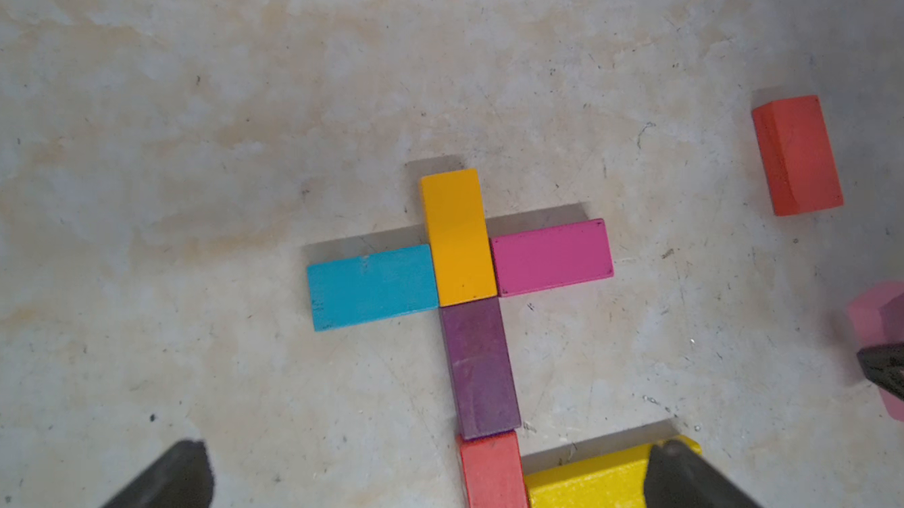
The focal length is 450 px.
[request] Q: lateral offset of the purple block at [469, 321] from the end effector's fingertips.
[reply] right by 2.7cm
[request] Q: lateral offset of the yellow block at [586, 496] from the end effector's fingertips.
[reply] right by 8.1cm
[request] Q: lateral offset of the red block at [802, 178] from the end effector's fingertips.
[reply] right by 20.7cm
[request] Q: lateral offset of the teal block at [369, 287] from the end effector's fingertips.
[reply] left by 2.0cm
[request] Measured only along the gripper's pointing direction, how far away from the fingertips is the yellow block at [586, 496]?
[reply] 6.7cm
